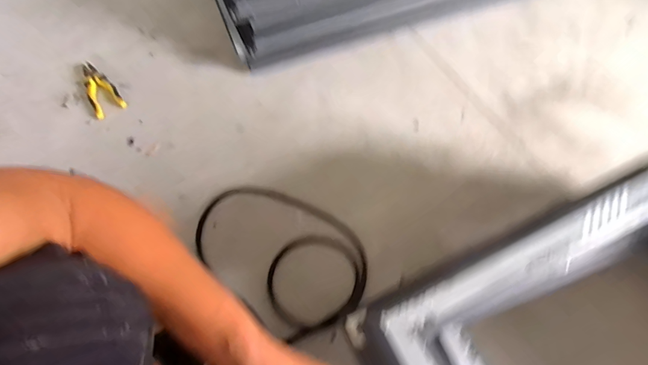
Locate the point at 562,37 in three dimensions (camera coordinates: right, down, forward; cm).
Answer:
(59.3, -36.1, 92.5)

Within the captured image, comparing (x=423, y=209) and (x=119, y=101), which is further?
(x=119, y=101)

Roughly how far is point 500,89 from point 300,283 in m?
0.626

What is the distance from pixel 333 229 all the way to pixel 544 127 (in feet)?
1.628

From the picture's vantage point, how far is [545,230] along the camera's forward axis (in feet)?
1.386

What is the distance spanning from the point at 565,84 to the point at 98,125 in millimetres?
1064

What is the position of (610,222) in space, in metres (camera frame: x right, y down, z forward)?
(0.321, 0.045, 0.417)

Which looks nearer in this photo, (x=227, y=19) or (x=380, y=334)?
(x=380, y=334)

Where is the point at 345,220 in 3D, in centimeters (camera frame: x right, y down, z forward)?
(4.2, 7.4, 73.5)

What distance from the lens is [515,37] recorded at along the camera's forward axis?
93.0 cm

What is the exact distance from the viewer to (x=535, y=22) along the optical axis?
0.951 m

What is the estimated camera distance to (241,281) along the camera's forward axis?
0.653m

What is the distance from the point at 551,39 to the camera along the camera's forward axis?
924mm

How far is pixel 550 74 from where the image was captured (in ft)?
2.846

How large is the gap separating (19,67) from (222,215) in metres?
0.703

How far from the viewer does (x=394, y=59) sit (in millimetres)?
883

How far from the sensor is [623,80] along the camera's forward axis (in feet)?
2.793

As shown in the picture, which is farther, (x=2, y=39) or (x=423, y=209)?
(x=2, y=39)

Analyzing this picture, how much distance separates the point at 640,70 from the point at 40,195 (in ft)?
3.771

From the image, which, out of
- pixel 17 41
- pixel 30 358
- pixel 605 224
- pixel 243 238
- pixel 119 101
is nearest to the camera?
pixel 30 358

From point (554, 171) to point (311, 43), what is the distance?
1.931 feet

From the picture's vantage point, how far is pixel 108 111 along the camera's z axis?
84.7cm

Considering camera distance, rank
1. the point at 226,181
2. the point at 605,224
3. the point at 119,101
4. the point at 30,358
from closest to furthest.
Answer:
1. the point at 30,358
2. the point at 605,224
3. the point at 226,181
4. the point at 119,101
